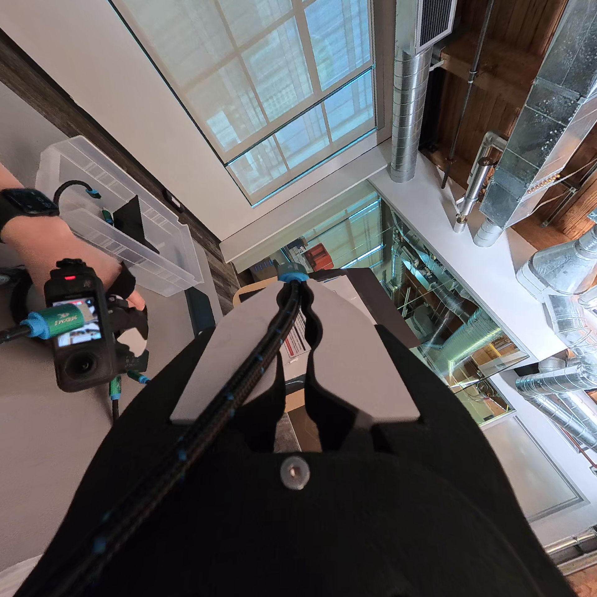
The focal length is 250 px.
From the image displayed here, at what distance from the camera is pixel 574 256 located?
6.299 ft

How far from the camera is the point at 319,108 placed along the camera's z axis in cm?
298.9

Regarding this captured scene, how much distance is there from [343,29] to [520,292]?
123.95 inches

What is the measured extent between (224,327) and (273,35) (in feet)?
10.86

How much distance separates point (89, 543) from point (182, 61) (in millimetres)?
3192

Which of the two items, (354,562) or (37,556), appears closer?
(354,562)

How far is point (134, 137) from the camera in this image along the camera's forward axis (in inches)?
95.93

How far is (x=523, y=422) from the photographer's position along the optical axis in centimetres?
309.0

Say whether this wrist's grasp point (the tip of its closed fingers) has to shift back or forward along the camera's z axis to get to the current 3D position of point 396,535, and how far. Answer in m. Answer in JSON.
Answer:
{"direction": "back", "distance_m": 0.103}

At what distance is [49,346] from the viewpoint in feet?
1.09

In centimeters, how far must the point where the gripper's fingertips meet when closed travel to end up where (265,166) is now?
362.5

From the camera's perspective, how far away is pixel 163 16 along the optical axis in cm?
196.4

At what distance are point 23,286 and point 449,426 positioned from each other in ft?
1.60

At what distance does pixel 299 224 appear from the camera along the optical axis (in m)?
3.87

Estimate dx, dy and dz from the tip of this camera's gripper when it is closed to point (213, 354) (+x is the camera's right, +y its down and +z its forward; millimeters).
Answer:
(-27, 26, -62)

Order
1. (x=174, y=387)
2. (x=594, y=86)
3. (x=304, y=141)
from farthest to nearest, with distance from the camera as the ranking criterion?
1. (x=304, y=141)
2. (x=594, y=86)
3. (x=174, y=387)

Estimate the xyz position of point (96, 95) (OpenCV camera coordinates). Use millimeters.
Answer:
(-1700, -1710, 2108)

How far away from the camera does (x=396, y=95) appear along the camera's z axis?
8.285 ft

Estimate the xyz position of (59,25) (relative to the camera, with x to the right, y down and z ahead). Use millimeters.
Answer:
(-1686, -1921, 1765)

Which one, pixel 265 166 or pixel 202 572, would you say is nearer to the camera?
pixel 202 572

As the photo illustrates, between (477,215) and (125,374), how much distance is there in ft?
11.94

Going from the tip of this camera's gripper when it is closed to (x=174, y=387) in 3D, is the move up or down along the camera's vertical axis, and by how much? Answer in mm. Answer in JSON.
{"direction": "down", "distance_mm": 33}

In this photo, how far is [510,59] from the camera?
2070 millimetres

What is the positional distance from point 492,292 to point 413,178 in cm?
179.0

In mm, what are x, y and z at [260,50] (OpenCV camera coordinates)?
(-357, -2339, 2366)

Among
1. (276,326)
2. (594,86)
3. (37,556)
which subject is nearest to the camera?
(276,326)

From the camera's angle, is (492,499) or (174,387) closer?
(492,499)
